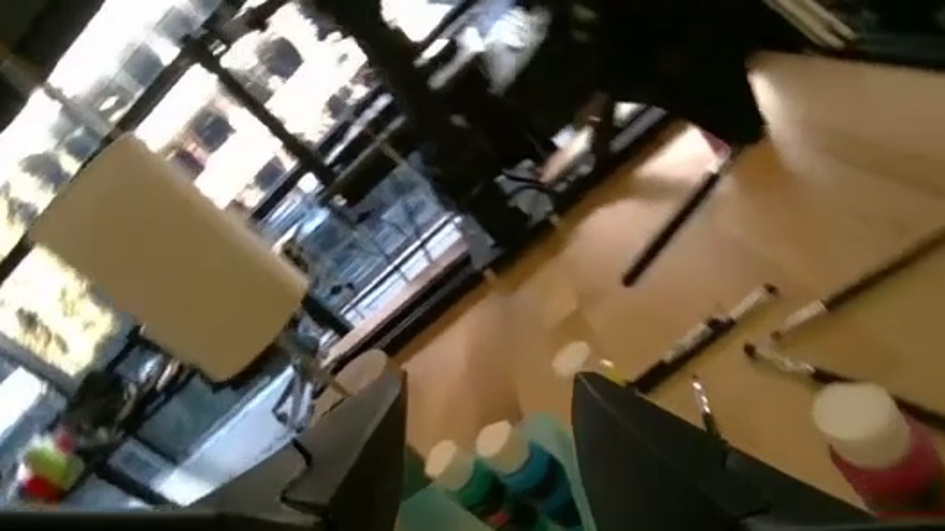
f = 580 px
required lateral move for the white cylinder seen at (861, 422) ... Right
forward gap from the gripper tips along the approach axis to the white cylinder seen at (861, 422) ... 9 centimeters
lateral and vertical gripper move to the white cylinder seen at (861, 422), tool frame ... Right 15 centimeters; down 6 centimeters
